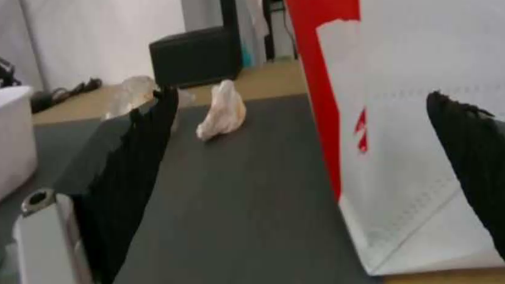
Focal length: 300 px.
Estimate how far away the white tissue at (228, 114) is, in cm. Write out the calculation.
Actual size ≈ 5.2 cm
Opposite edges: (210, 108), (243, 120)
Apparent size = sqrt((243 - 210)^2 + (120 - 108)^2) = 35 px
Distance = focal length * actual size / apparent size = 300 * 5.2 / 35 = 44.6 cm
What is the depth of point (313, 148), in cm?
37.4
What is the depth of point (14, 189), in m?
0.41
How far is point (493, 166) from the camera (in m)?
0.09
